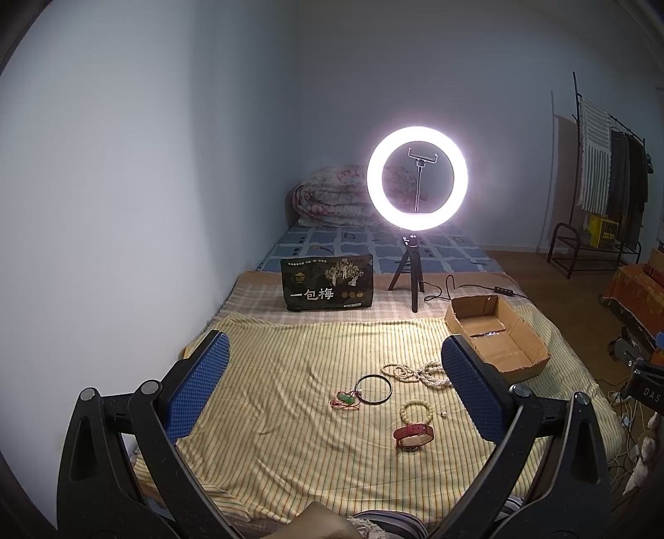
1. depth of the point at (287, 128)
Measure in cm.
About 128.3 centimeters from the camera.
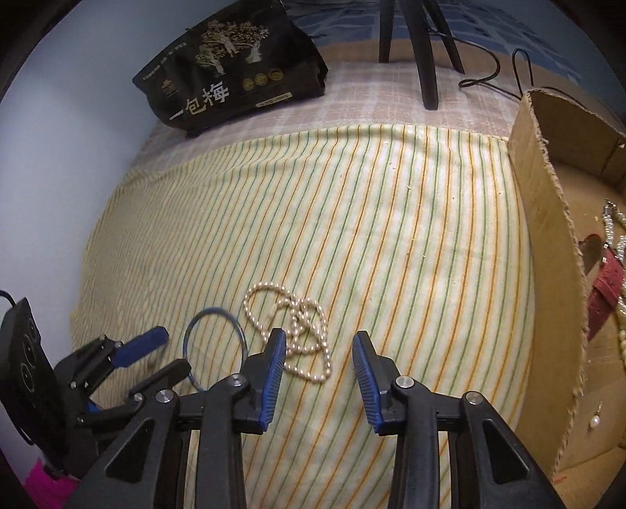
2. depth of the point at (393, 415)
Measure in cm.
About 6.1 centimeters from the camera.
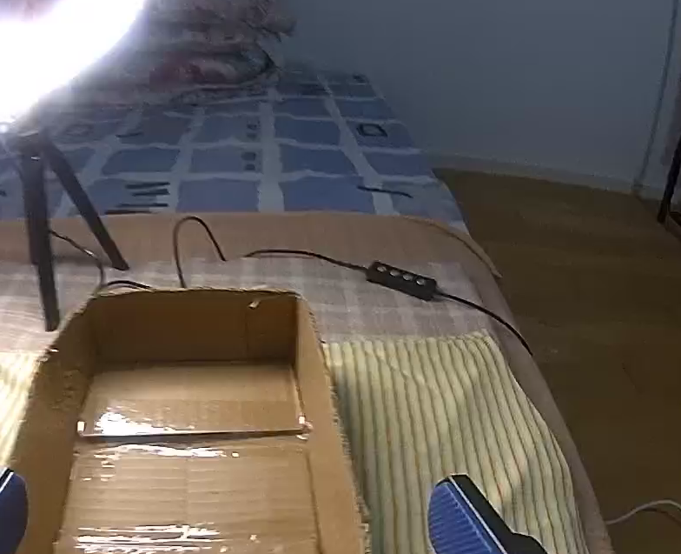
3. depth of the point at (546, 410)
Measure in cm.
About 41.8 centimeters from the camera.
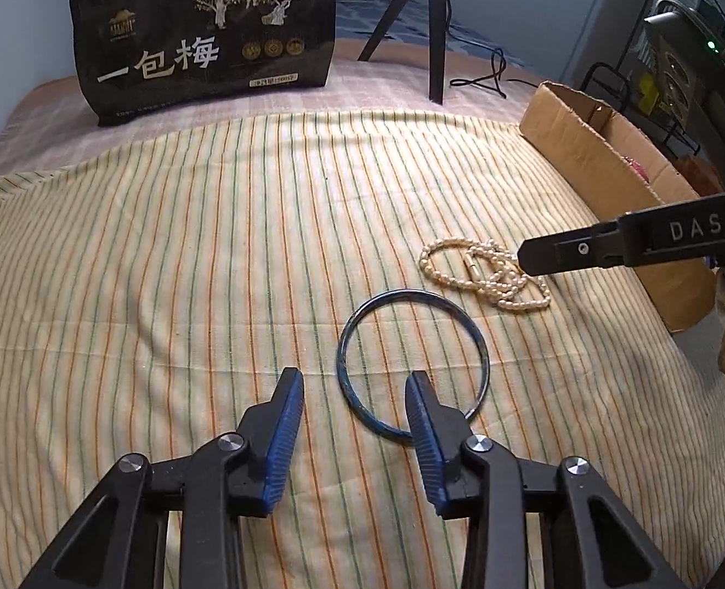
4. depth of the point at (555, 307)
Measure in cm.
About 17.5 centimeters from the camera.
